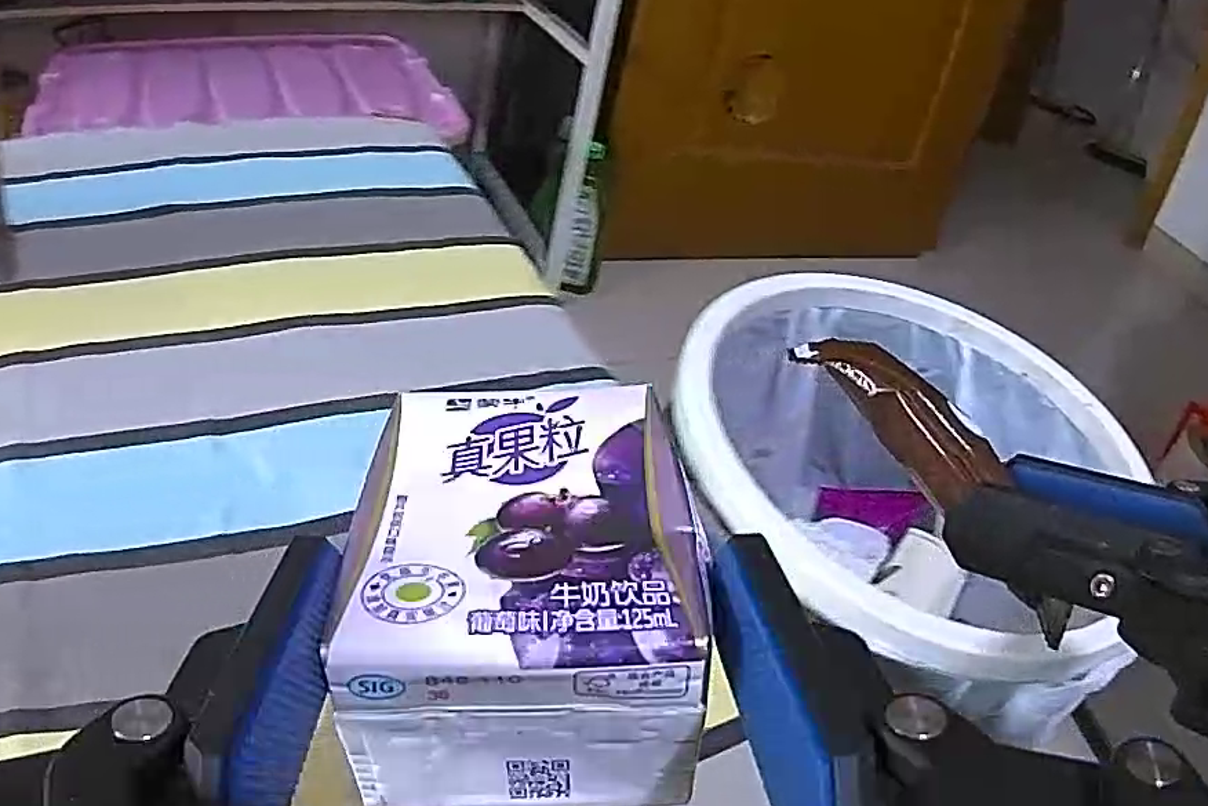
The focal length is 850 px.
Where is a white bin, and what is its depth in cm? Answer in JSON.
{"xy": [767, 434], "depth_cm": 43.7}
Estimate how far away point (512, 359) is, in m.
0.336
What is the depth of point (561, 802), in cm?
11.4
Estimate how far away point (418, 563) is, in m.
0.117
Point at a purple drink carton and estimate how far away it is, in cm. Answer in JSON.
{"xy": [515, 652], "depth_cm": 10.2}
